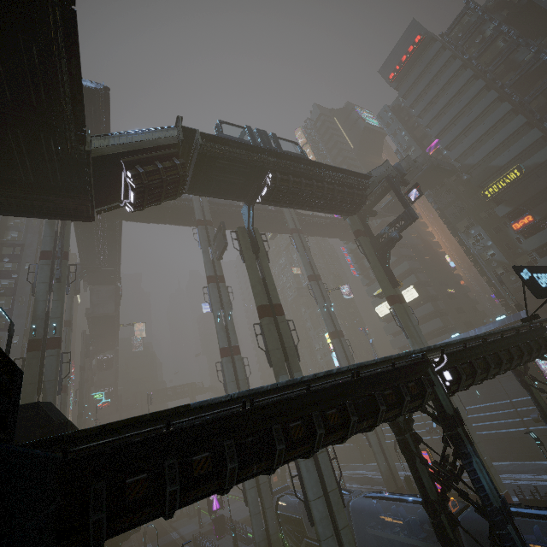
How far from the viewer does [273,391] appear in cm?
881

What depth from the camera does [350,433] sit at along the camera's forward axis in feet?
28.0

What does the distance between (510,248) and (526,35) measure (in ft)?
106

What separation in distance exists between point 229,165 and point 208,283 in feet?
51.5

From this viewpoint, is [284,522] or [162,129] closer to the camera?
[162,129]

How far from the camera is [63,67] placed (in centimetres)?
1176

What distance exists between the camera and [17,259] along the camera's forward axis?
4281cm

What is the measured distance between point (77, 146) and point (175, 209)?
85.1ft

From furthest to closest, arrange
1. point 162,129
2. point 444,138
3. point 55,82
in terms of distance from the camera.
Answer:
point 444,138, point 162,129, point 55,82

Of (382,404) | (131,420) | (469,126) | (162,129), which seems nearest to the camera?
(131,420)

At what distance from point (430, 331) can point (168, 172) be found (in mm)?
51128

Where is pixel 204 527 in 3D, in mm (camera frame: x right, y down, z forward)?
(-10243, 37856, 40719)

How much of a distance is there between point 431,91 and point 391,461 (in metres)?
57.2

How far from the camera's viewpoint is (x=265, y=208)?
46625 millimetres

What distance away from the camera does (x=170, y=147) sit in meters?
18.9

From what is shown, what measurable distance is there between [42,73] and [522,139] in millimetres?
51236

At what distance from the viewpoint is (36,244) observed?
4512cm

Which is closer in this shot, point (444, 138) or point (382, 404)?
point (382, 404)

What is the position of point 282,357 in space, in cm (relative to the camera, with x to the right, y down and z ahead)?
(66, 616, 2002)

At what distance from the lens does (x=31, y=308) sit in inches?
1590

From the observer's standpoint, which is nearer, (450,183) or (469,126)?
(469,126)

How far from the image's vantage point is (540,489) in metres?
23.5

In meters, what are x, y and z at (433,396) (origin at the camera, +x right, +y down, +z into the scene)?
(6.41, 4.91, 10.95)
